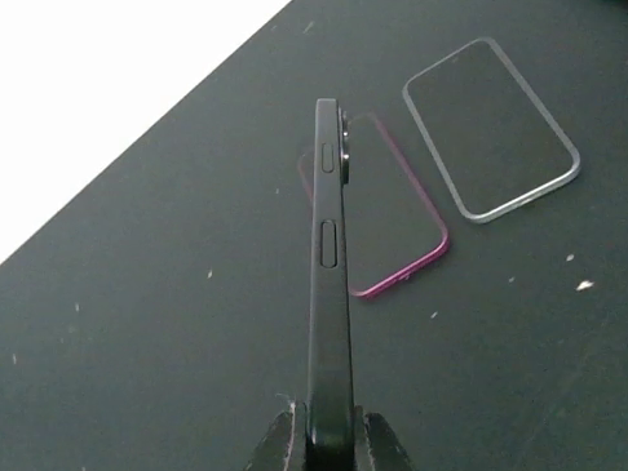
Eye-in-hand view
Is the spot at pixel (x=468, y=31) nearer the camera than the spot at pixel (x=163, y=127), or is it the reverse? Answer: The spot at pixel (x=468, y=31).
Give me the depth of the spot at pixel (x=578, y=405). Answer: ~22.4 centimeters.
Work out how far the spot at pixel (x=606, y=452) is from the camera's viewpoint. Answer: ~20.9 centimeters.
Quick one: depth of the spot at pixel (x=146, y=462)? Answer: ~33.8 centimeters.
